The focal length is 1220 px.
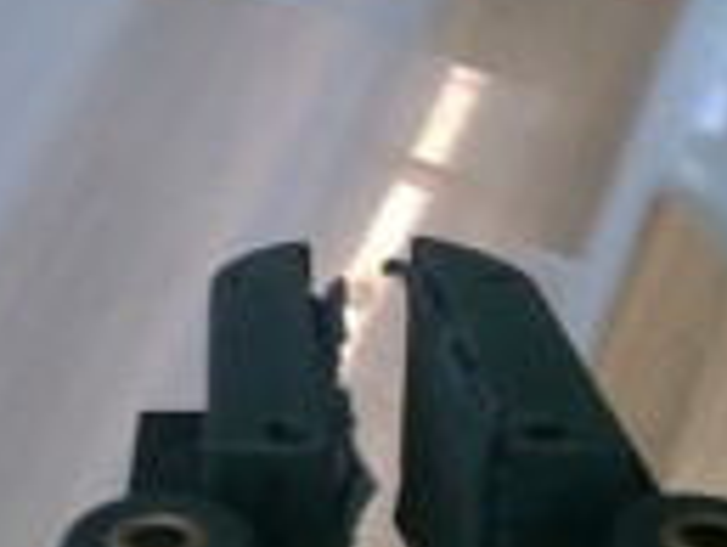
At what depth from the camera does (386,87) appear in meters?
0.311

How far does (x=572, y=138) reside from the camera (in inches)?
12.14

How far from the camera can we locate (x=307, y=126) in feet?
1.032

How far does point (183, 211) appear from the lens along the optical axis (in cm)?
30.9

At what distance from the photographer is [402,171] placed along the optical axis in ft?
1.012

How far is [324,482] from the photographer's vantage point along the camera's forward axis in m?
0.080

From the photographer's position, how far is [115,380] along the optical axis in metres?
0.294

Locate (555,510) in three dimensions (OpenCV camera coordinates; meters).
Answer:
(0.012, 0.015, 0.080)

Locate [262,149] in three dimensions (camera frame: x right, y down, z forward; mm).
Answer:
(-27, -32, 314)

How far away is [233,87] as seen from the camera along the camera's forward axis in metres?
0.322

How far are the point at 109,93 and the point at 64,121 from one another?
14mm

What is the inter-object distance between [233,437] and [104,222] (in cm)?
23.8

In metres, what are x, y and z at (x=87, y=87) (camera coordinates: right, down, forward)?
(-0.075, -0.050, 0.325)

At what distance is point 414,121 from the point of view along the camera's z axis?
1.029ft
